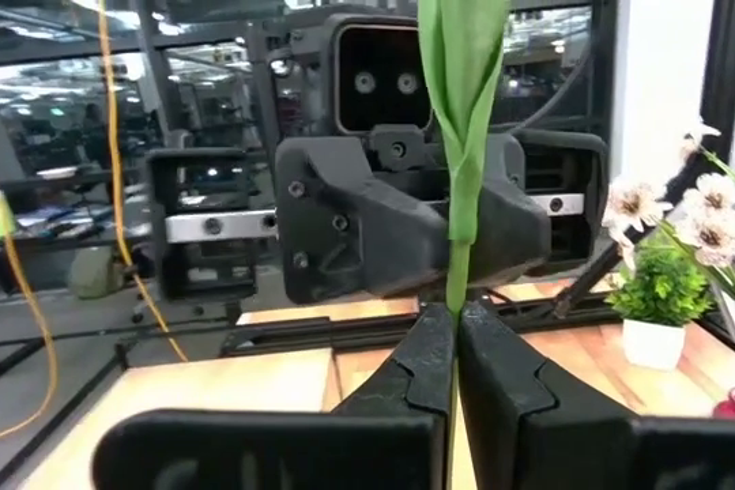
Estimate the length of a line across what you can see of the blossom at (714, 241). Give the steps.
True size ≈ 2.9 cm
Edge pixels: (713, 214), (715, 266)
Size in pixels = √((715 − 713)² + (266 − 214)²) = 52 px
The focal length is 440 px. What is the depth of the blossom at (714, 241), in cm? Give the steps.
Distance = focal length × true size / size in pixels = 440 × 2.9 / 52 = 24.5 cm
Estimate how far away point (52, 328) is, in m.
2.65
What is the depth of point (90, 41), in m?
3.00
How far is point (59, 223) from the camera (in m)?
1.89
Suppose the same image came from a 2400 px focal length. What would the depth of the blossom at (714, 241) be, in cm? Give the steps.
Distance = focal length × true size / size in pixels = 2400 × 2.9 / 52 = 133.8 cm
